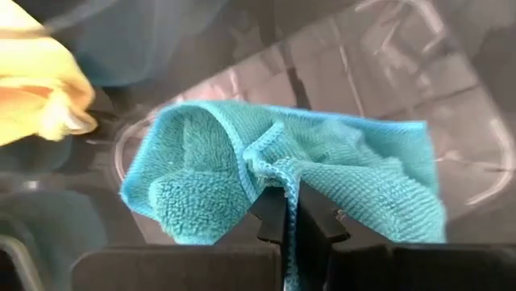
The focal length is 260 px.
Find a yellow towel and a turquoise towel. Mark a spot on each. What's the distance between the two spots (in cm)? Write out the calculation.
Yellow towel: pixel (45, 87), depth ≈ 13.6 cm
Turquoise towel: pixel (226, 148), depth ≈ 12.2 cm
Offset in the image plane ≈ 10.3 cm
Depth offset = 13.6 − 12.2 = 1.4 cm
Distance = √(offset in the image plane² + depth offset²) = √(10.3² + 1.4²) = 10.4 cm
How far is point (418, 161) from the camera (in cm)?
13.1
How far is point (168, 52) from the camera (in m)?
0.169
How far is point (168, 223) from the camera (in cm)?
10.8
